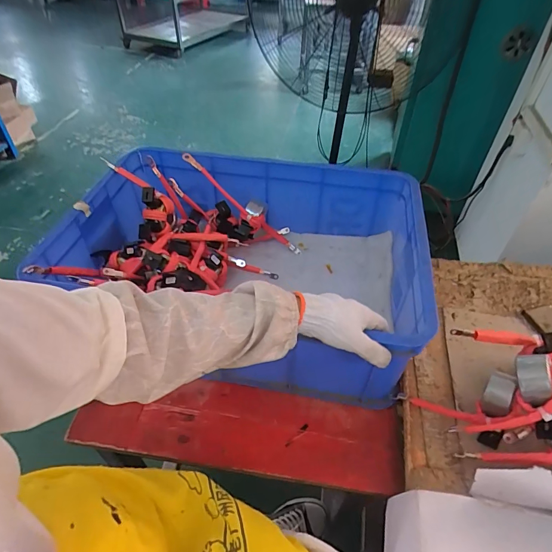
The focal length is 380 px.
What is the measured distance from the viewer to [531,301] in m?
0.73

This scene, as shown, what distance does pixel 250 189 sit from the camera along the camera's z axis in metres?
0.85

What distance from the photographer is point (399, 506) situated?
48.4 centimetres

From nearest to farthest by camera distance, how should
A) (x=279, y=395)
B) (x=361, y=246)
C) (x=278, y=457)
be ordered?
(x=278, y=457)
(x=279, y=395)
(x=361, y=246)

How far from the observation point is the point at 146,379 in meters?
0.36

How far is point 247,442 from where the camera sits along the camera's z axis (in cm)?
59.4

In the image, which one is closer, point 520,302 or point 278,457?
point 278,457

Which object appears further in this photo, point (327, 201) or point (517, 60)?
point (517, 60)

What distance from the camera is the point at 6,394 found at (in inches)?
9.79

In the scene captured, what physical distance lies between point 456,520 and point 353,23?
144.4 centimetres

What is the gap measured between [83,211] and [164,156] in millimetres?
228

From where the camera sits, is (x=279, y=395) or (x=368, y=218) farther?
(x=368, y=218)

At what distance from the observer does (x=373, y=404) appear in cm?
62.1

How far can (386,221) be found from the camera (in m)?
0.83

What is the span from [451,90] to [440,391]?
4.509 feet

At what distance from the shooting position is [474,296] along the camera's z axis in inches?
29.16

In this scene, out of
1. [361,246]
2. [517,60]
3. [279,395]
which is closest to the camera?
[279,395]

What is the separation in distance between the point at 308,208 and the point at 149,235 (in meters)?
0.35

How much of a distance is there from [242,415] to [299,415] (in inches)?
3.64

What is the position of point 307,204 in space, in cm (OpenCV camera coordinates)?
(7.1, -15.8, 84.6)

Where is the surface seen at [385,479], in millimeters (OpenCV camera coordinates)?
(158, 292, 549)

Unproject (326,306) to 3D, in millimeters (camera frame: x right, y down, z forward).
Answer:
(61, 37, 465)

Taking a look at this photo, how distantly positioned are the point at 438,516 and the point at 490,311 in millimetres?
401
